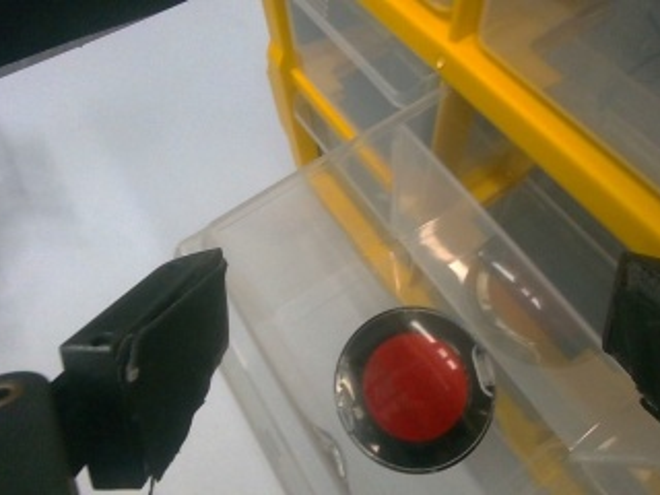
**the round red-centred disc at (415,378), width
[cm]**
I'd say 3.9 cm.

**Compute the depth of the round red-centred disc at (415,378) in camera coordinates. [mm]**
Close to 171 mm.

